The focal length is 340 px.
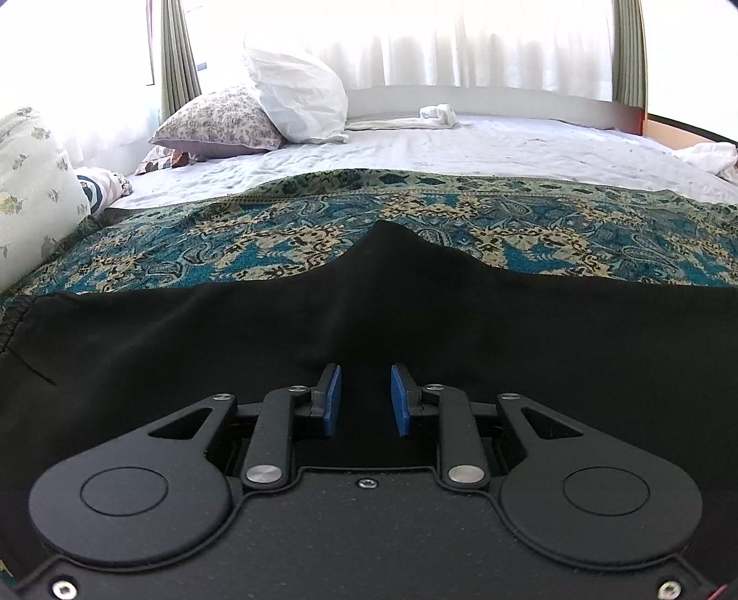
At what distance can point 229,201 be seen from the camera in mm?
427

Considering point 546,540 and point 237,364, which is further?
point 237,364

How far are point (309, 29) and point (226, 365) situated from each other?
1.645 metres

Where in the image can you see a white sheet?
[507,147]

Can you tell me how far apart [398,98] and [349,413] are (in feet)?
5.055

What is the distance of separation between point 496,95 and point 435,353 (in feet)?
5.152

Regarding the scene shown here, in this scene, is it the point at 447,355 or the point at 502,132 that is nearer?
the point at 447,355

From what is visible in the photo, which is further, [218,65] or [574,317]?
[218,65]

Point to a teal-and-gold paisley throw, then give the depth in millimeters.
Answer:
(530, 230), 303 millimeters

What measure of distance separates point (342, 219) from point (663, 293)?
0.309m

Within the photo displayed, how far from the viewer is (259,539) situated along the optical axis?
0.138 ft

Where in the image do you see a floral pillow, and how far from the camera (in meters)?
[216, 123], 0.860 meters

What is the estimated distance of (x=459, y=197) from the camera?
39.4 cm

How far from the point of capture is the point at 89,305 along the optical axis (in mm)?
203

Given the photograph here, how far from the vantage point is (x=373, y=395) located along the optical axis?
0.490ft

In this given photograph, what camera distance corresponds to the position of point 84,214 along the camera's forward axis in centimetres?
49.4

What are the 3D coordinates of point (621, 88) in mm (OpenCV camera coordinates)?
(1259, -1001, 1133)

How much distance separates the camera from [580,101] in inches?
49.25

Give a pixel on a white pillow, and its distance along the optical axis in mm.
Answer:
(295, 93), 831 mm

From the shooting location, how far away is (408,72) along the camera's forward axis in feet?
4.303

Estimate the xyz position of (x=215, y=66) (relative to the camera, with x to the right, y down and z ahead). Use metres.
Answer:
(-0.744, -1.095, 1.304)
